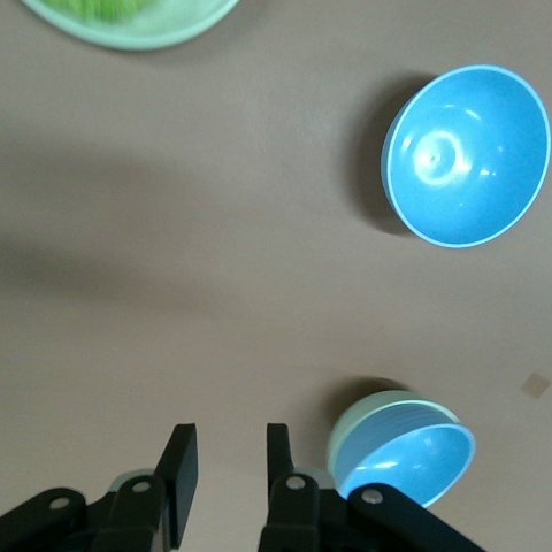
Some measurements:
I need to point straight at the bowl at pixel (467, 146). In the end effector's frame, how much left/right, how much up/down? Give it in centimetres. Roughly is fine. Shift 18 centimetres to the right and 16 centimetres up.
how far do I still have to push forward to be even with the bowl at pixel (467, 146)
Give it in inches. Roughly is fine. Close to 9 inches.
